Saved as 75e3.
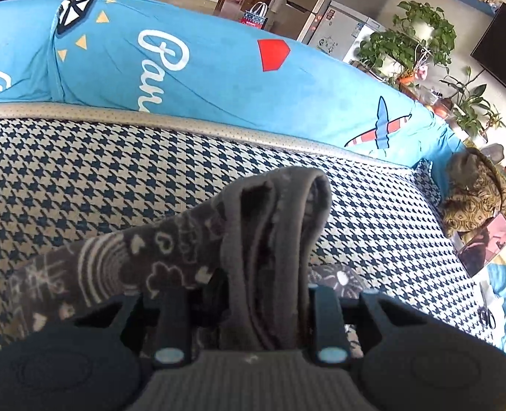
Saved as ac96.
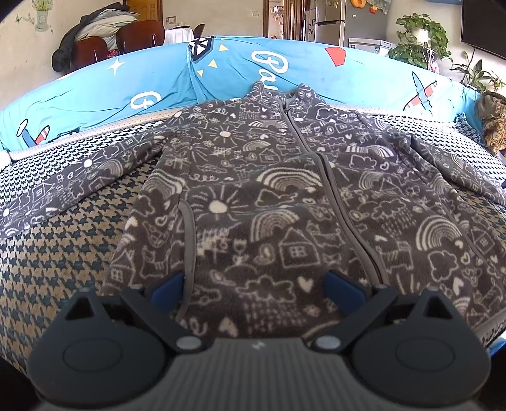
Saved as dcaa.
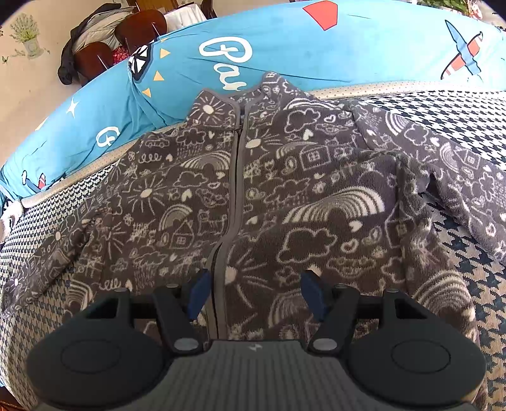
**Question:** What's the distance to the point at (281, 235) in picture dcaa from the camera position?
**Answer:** 0.185 m

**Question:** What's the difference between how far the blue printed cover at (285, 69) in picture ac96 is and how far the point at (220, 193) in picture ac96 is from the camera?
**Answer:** 0.253 m

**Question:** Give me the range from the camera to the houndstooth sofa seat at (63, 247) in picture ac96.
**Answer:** 0.190 m

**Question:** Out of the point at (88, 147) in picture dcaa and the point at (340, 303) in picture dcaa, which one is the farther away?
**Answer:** the point at (88, 147) in picture dcaa

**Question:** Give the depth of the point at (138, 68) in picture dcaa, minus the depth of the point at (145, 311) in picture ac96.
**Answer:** 0.255 m

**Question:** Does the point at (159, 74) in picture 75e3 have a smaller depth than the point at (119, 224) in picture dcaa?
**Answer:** nope

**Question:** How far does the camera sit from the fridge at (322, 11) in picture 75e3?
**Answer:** 1.753 m

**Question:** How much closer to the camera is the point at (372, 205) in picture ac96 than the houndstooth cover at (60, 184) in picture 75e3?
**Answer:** 0.044 m

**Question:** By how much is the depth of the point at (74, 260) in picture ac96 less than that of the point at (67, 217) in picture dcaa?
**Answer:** 0.146 m

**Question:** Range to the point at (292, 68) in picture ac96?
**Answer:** 0.464 m

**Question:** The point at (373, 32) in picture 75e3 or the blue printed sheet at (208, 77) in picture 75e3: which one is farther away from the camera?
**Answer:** the point at (373, 32) in picture 75e3

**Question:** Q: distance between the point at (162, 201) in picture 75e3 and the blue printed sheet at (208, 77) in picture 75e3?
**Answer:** 0.215 m

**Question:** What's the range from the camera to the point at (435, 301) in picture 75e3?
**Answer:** 0.385 m

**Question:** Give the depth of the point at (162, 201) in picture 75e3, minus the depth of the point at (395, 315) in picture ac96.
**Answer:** 0.237 m

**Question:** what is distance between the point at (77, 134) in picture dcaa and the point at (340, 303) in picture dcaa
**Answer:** 0.585 m

